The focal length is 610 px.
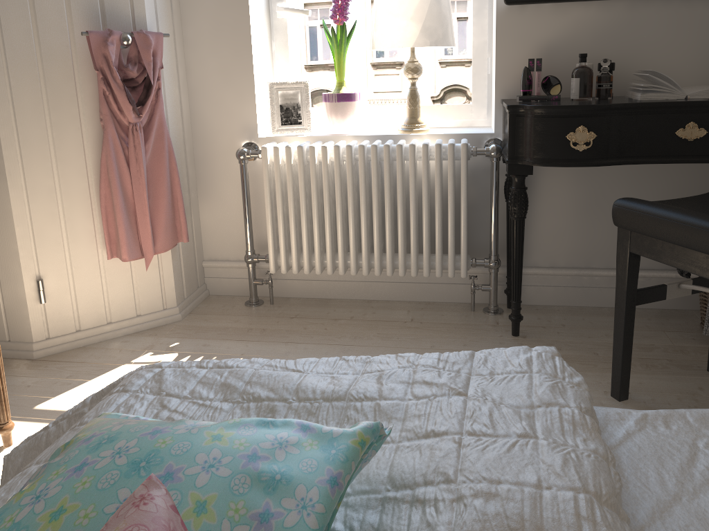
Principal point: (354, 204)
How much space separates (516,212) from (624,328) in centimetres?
53

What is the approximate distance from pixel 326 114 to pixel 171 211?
0.73 m

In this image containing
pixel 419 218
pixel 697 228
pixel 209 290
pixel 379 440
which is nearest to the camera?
pixel 379 440

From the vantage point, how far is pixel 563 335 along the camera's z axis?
2.18 meters

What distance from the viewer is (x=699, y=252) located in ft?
4.69

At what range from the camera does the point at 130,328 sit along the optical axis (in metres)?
2.32

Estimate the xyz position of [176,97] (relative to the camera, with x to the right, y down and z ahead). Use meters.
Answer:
(-0.71, -0.42, 2.42)

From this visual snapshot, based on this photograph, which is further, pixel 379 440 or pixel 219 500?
pixel 379 440

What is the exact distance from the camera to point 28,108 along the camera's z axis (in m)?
2.03

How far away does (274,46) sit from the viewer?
8.83 ft

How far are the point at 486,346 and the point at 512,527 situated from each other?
1.61 m

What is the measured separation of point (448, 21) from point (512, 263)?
3.08ft

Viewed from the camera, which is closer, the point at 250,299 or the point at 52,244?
the point at 52,244

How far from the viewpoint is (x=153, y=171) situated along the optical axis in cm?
228

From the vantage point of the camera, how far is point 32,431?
1.70 m

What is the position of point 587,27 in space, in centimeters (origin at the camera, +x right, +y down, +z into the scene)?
(84, -64, 221)

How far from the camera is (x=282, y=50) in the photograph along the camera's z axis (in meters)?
2.67

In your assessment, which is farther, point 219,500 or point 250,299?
point 250,299

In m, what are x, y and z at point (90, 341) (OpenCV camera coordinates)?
(-0.97, 0.50, 2.24)

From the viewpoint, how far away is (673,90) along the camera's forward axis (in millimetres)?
1954

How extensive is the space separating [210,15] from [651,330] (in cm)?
205

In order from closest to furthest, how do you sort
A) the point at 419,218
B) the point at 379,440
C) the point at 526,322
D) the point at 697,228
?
the point at 379,440, the point at 697,228, the point at 526,322, the point at 419,218

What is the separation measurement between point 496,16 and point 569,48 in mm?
290
